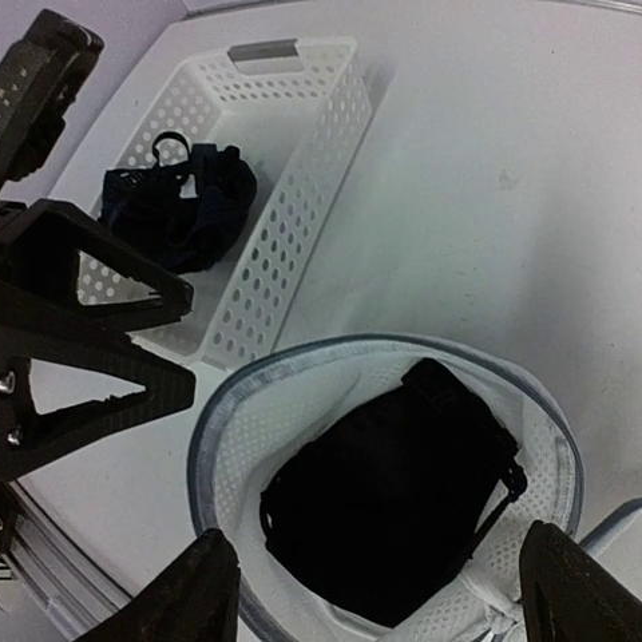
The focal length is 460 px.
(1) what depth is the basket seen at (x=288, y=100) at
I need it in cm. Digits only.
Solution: 42.0
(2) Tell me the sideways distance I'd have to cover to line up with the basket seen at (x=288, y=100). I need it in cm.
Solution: 9.1 left
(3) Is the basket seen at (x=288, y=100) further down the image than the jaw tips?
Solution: no
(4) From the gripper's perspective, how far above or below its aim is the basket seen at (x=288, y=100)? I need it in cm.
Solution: 10.3 up
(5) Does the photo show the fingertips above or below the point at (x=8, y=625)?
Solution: above
